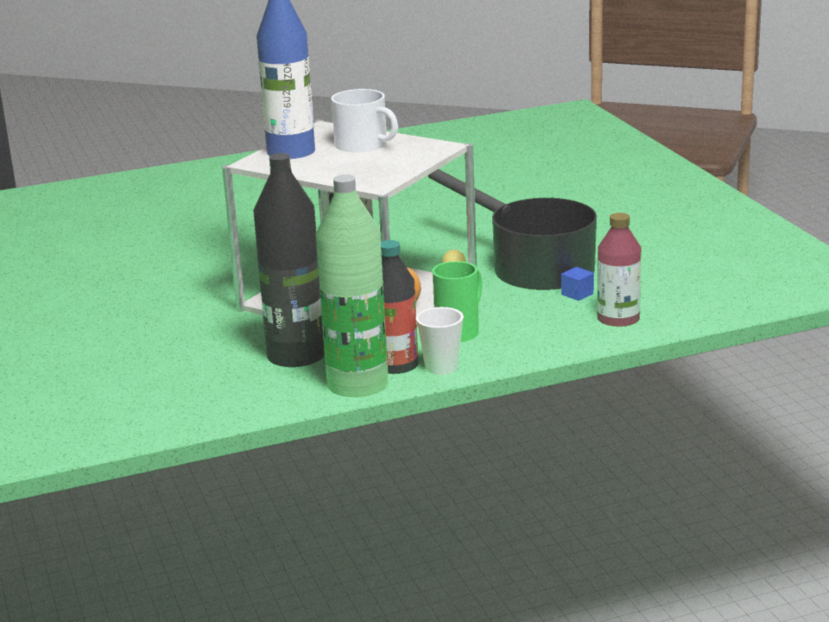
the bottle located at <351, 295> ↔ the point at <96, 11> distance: 4.06 m
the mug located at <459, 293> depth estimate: 2.28 m
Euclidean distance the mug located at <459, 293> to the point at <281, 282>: 0.27 m
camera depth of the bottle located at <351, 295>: 2.10 m
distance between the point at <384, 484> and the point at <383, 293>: 1.07 m
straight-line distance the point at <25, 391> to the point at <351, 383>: 0.48 m
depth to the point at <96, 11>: 5.84 m
